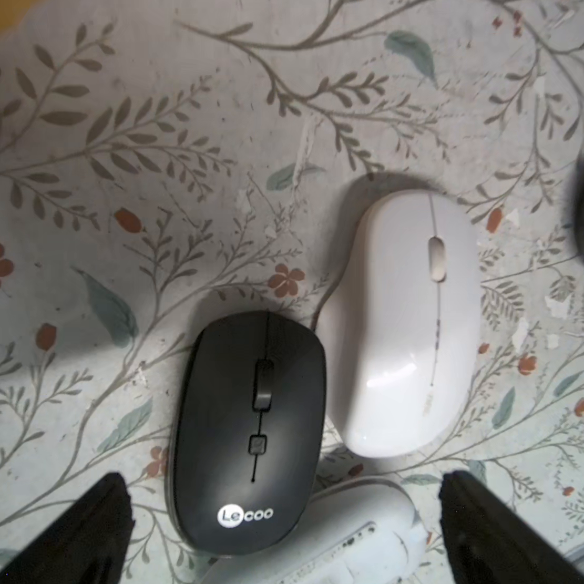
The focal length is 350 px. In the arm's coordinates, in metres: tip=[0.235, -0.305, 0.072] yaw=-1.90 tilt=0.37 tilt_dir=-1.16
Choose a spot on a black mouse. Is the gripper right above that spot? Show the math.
Black mouse: pixel (245, 439)
Where the gripper would land: (256, 418)
Gap right in the picture: about -0.004 m
Gap up in the picture: about -0.007 m
Picture right, in the arm's axes = (cos(yaw), sin(yaw)) = (cos(-1.90), sin(-1.90)) = (-0.323, -0.946)
Picture up, in the arm's axes = (-sin(yaw), cos(yaw)) = (0.946, -0.323)
Move = gap right * picture right + gap up * picture up = -0.004 * (-0.323, -0.946) + (-0.007) * (0.946, -0.323) = (-0.005, 0.006) m
Target = tip + move = (0.235, -0.305) + (-0.005, 0.006) = (0.230, -0.299) m
Distance to move = sqrt((-0.005)^2 + 0.006^2) = 0.008 m
Lined up (within 0.02 m)? 0.008 < 0.02, so yes
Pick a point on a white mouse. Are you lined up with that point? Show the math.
White mouse: pixel (399, 319)
Where the gripper would land: (256, 418)
Gap right in the picture: about 0.053 m
Gap up in the picture: about 0.032 m
Picture right, in the arm's axes = (cos(yaw), sin(yaw)) = (cos(-1.90), sin(-1.90)) = (-0.323, -0.946)
Picture up, in the arm's axes = (-sin(yaw), cos(yaw)) = (0.946, -0.323)
Move = gap right * picture right + gap up * picture up = 0.053 * (-0.323, -0.946) + 0.032 * (0.946, -0.323) = (0.013, -0.060) m
Target = tip + move = (0.235, -0.305) + (0.013, -0.060) = (0.248, -0.365) m
Distance to move = sqrt(0.013^2 + (-0.060)^2) = 0.061 m
Lined up (within 0.02 m)? 0.061 >= 0.02, so no
